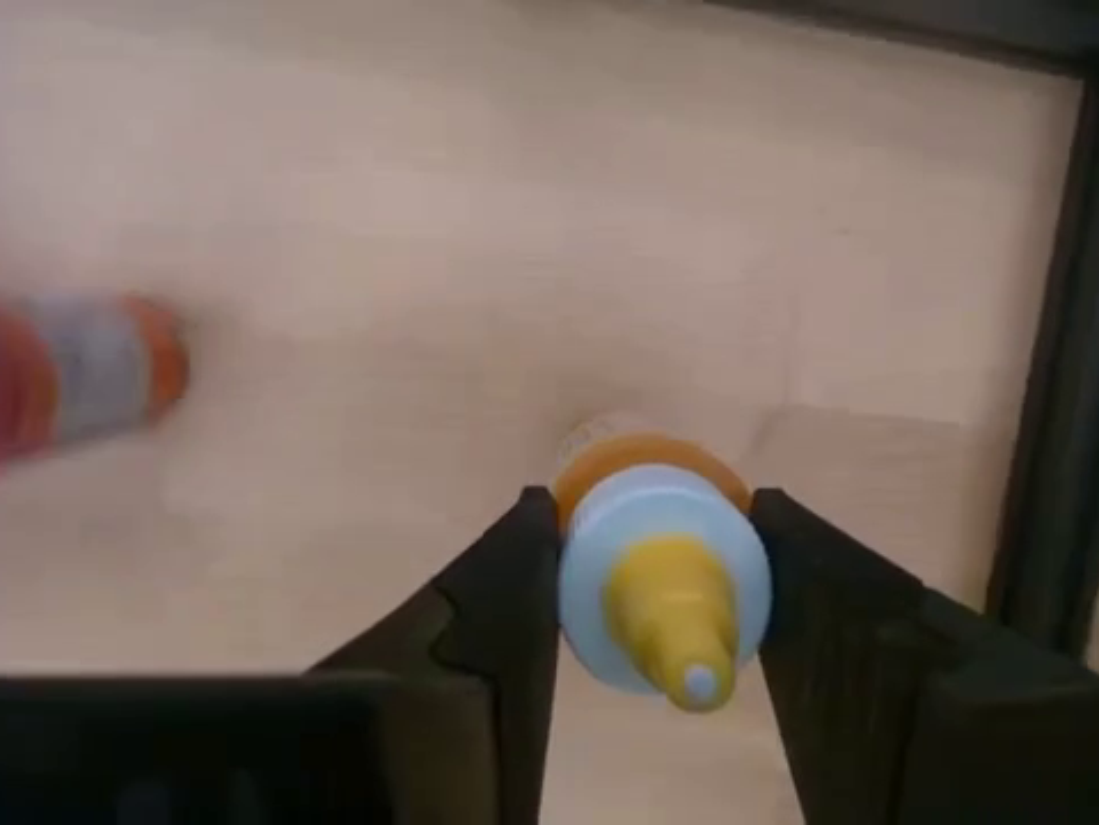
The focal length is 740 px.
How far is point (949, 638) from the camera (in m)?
0.064
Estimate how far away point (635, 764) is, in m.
0.215
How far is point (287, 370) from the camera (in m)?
0.189
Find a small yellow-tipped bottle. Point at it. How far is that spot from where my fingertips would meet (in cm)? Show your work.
Where the fingertips would meet: pixel (664, 541), depth: about 10.9 cm
Small yellow-tipped bottle: pixel (667, 574), depth: about 8.1 cm
Forward = object depth - fingertip depth = 8.1 - 10.9 = -2.8 cm
Right of the fingertips: about -0.2 cm
Down from the fingertips: about -0.1 cm
Total distance = sqrt(forward^2 + right^2 + down^2) = sqrt((-2.8)^2 + (-0.2)^2 + (-0.1)^2) = 2.8 cm
